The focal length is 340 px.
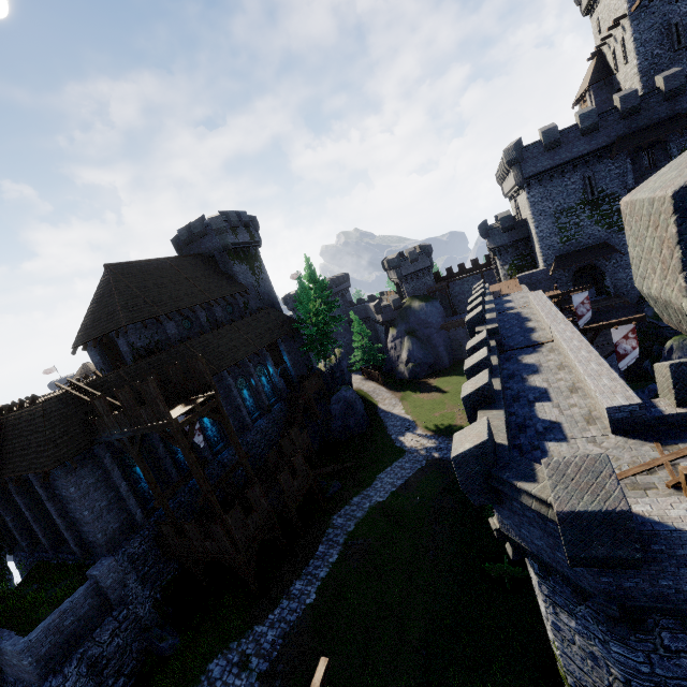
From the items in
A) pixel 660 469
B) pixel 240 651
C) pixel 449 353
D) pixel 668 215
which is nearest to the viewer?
pixel 668 215

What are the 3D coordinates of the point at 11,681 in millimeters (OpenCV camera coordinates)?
(-15671, 15925, 16203)

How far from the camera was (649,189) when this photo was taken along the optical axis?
12.5ft

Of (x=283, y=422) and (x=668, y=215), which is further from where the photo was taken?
(x=283, y=422)

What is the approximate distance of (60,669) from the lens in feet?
50.4

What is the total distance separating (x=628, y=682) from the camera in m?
9.50

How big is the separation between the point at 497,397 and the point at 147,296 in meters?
27.9

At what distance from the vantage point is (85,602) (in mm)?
16906

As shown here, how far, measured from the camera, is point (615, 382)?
12.2 m

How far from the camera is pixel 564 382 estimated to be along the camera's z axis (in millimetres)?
15367

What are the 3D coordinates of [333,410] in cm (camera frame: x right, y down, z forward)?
(-111, 729, 3734)

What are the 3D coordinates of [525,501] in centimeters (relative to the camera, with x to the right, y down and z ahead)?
(484, 421, 913)

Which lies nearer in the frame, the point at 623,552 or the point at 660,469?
the point at 623,552

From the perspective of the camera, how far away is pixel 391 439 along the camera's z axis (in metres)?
36.2

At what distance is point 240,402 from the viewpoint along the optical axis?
2981cm

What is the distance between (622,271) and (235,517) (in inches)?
1598

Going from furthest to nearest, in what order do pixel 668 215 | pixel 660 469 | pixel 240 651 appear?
pixel 240 651 > pixel 660 469 > pixel 668 215

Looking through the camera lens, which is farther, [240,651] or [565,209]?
[565,209]

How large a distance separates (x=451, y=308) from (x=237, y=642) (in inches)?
1817

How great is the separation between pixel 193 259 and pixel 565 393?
1411 inches

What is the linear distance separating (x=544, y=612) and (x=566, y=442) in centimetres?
597

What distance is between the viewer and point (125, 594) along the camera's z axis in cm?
1817

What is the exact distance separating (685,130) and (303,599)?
46316mm
